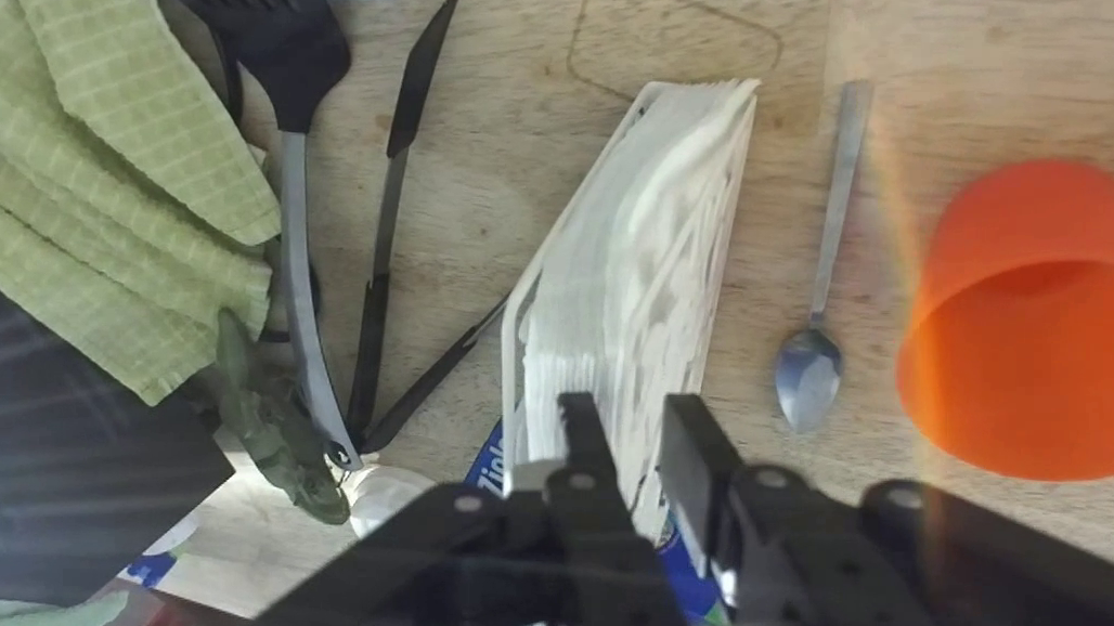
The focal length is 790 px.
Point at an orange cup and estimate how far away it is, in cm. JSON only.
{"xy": [1035, 359], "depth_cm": 26.8}
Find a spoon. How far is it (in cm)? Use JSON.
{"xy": [808, 359], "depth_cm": 33.1}
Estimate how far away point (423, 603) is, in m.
0.105
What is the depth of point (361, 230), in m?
0.404
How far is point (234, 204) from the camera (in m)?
0.389
